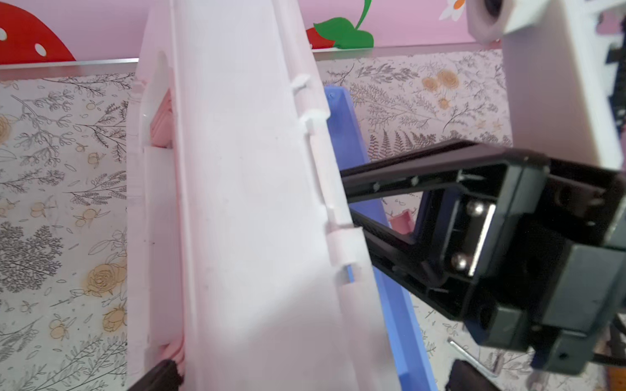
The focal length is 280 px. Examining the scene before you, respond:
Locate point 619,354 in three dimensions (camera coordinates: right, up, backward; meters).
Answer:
(0.370, -0.179, -0.319)

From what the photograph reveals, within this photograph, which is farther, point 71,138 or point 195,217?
point 71,138

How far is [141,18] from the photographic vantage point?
14.40 inches

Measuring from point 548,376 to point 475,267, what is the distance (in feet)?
1.11

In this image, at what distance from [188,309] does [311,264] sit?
40 mm

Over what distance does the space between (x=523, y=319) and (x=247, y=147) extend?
0.376 feet

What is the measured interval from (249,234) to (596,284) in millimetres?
108

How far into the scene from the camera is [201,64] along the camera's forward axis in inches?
4.51

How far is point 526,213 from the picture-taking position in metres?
0.10

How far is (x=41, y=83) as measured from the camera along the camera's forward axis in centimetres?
34.6

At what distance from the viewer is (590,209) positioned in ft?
0.27

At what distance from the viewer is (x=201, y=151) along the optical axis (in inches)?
3.93

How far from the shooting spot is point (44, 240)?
0.28 meters

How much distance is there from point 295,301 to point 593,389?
1.451 feet

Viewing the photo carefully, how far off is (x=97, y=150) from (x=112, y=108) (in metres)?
0.06

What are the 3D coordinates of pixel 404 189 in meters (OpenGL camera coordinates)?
(0.037, 0.002, -0.113)

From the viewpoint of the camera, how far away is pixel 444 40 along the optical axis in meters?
0.54

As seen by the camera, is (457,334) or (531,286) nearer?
(531,286)

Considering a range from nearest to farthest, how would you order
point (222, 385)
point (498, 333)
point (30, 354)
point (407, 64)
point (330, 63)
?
1. point (222, 385)
2. point (498, 333)
3. point (30, 354)
4. point (330, 63)
5. point (407, 64)

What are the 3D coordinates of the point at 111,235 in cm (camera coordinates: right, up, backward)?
(-20.7, -3.9, -29.0)

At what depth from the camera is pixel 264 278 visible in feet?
0.30

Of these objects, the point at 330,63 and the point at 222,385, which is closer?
the point at 222,385

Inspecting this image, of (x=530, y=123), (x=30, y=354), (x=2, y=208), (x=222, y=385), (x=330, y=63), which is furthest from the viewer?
(x=330, y=63)
